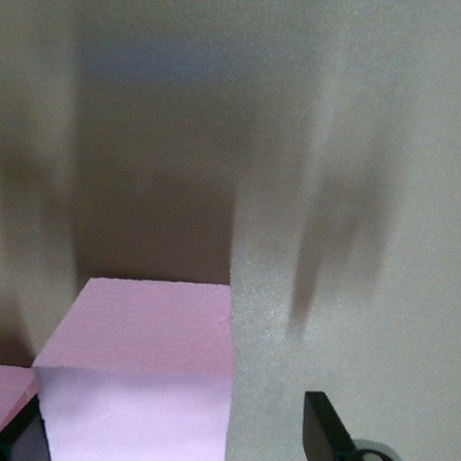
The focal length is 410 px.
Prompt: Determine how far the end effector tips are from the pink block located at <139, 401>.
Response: 0.047 metres

